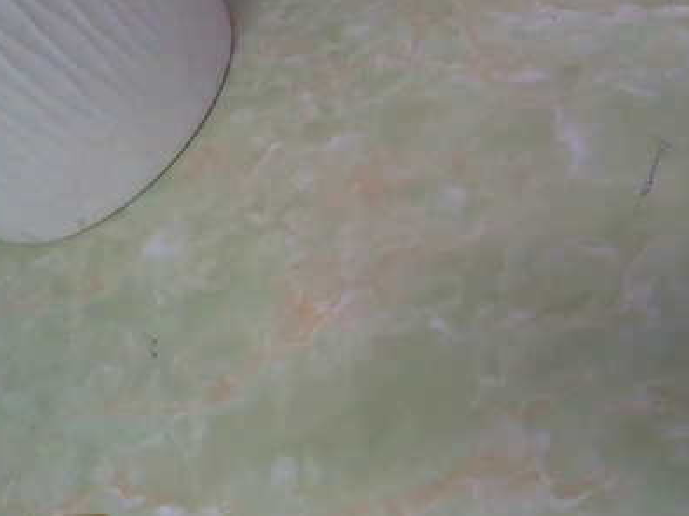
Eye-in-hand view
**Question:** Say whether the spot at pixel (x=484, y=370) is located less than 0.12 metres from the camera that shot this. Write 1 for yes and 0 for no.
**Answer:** 0

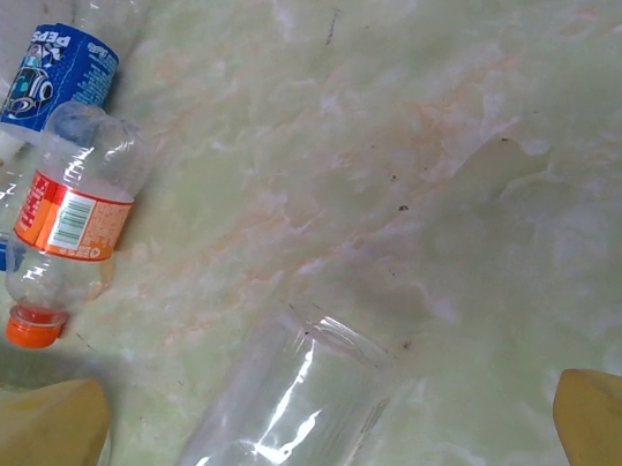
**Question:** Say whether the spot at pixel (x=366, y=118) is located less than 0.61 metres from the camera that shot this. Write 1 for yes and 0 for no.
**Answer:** 1

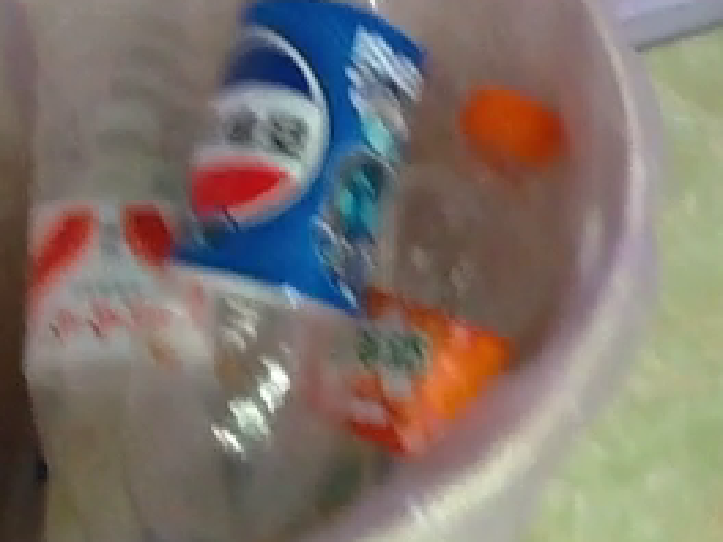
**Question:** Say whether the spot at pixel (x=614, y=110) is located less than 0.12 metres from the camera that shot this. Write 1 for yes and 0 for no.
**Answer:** 0

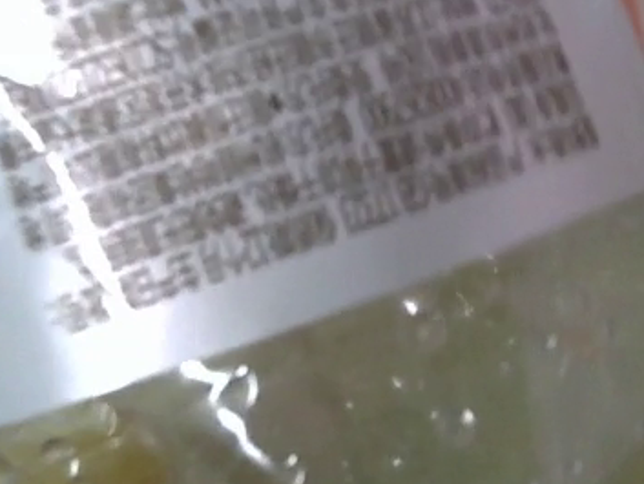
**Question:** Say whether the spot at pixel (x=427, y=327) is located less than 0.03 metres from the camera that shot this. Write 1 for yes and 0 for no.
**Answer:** 0

